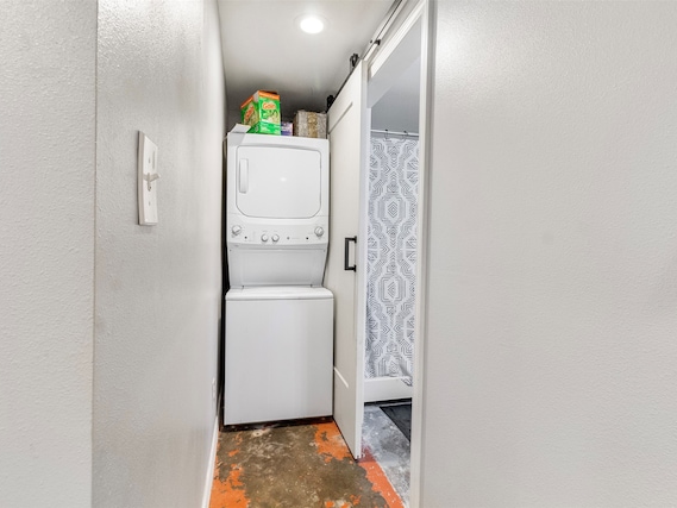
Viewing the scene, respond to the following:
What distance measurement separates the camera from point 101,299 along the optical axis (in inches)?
14.8

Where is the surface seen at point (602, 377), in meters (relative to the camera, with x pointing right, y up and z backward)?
(0.45, -0.21, -0.59)

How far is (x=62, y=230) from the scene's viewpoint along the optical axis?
0.34 metres

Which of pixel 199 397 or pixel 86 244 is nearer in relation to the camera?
pixel 86 244

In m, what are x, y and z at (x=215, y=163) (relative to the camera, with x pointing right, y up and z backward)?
(-0.65, 0.48, -1.78)

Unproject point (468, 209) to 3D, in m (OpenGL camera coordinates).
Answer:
(0.36, 0.12, -0.95)

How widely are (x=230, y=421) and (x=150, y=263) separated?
1.83 meters

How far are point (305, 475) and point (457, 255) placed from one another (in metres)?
1.40

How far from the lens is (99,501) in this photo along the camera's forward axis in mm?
379

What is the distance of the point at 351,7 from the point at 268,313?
167cm

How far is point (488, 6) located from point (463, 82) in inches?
7.0

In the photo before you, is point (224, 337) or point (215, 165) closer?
point (215, 165)

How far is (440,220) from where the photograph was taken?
1.09m

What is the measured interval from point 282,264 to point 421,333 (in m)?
1.40

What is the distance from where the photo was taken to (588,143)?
619mm

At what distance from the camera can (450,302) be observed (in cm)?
103

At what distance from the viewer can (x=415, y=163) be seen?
262cm

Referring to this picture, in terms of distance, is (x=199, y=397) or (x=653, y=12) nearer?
(x=653, y=12)

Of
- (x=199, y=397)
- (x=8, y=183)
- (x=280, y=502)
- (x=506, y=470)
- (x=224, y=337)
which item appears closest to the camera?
(x=8, y=183)

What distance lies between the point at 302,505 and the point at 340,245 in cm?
132

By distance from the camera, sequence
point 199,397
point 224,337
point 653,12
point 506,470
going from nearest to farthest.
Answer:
point 653,12
point 506,470
point 199,397
point 224,337

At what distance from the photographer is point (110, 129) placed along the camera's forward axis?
1.29 ft

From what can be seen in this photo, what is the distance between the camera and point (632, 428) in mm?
543
